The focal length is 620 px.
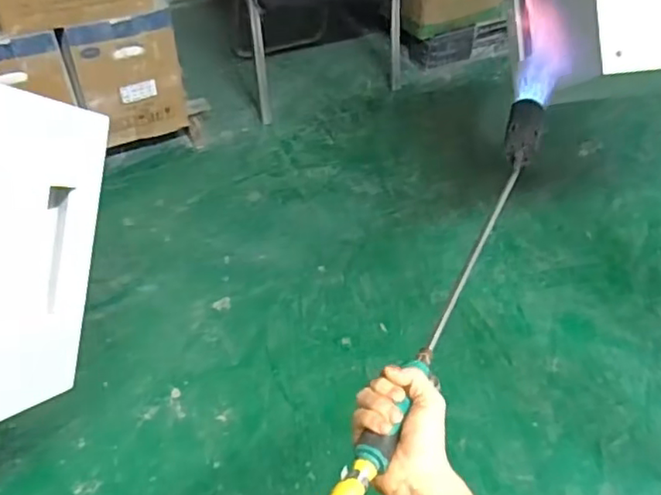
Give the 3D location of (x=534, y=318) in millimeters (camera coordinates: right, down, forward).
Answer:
(502, 174, 1518)

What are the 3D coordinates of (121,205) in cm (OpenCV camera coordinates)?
(-58.9, -11.9, 174.0)

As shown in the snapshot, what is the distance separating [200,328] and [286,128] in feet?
2.827

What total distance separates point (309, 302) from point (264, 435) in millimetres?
380

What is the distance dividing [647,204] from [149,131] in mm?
1511

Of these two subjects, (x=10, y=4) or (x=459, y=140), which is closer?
(x=10, y=4)

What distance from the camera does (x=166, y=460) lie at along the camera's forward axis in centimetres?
123.6

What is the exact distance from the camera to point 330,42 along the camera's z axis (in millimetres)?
2329

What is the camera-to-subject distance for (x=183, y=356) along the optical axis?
141.9 cm

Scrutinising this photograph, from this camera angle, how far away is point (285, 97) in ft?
7.512

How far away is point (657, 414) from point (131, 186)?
146.8 cm

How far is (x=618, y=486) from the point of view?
4.040 feet

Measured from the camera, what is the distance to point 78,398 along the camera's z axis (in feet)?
4.360

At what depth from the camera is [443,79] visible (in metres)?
2.181

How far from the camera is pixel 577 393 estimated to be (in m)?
1.381

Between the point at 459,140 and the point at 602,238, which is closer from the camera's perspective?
the point at 602,238

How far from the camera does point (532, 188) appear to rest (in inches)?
70.92

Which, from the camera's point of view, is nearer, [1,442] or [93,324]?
[1,442]

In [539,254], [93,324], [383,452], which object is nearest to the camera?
[383,452]

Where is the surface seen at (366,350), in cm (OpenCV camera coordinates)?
(8.5, 24.4, 145.7)

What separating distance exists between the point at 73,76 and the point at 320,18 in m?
0.983

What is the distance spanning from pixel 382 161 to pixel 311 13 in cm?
71.4

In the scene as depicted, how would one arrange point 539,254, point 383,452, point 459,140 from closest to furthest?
1. point 383,452
2. point 539,254
3. point 459,140
